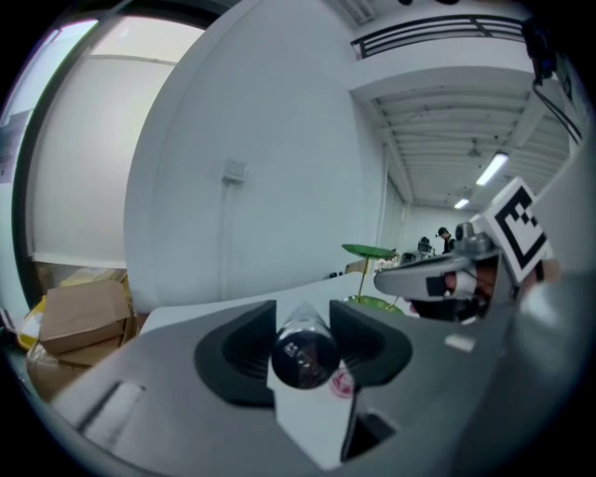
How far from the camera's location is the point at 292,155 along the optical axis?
0.69 meters

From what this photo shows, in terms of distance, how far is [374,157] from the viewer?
1507 mm

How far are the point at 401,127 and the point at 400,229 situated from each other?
388.2 cm

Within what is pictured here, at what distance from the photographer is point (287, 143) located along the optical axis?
2.131 feet

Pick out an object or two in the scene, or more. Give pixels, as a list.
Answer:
- small bottle (303, 352)

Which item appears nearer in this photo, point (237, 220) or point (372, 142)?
point (237, 220)

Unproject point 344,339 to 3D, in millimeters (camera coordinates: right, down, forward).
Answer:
(26, 63, 69)

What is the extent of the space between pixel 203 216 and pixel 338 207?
2.909ft

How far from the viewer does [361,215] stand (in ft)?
4.53

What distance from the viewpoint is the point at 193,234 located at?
0.44 m

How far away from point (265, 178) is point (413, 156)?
10.174 feet

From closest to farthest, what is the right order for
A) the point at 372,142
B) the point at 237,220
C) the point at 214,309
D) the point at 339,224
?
1. the point at 214,309
2. the point at 237,220
3. the point at 339,224
4. the point at 372,142

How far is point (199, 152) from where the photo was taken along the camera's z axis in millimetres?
404

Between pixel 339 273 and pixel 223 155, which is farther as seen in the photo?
pixel 339 273

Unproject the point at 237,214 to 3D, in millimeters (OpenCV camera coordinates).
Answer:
(-253, -76, 550)

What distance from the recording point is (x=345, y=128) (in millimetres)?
998

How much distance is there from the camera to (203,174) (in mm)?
432

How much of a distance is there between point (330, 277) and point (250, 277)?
26.71 inches
